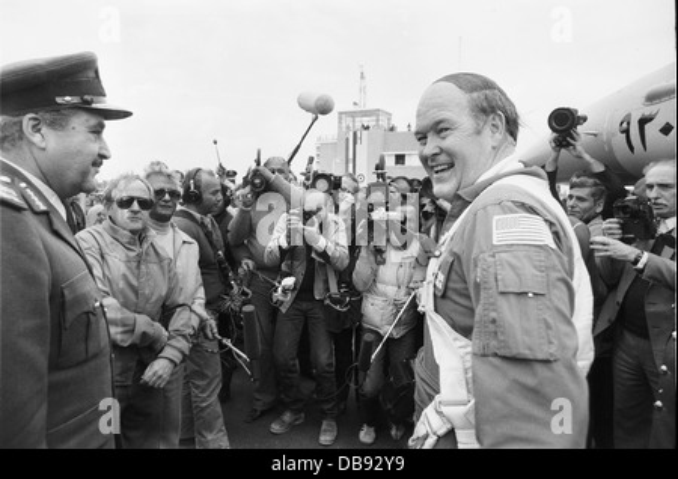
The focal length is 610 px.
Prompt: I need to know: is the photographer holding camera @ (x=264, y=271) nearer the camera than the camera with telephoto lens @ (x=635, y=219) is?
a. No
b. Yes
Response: a.

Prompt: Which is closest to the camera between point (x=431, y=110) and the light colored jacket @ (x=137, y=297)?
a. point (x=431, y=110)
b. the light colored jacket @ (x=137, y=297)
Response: a.

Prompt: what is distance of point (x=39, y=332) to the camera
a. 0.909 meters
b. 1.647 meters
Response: b.

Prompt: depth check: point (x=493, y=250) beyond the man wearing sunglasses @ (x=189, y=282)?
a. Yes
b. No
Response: b.

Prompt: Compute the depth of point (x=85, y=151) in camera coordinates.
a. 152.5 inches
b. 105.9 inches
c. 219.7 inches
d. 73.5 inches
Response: d.

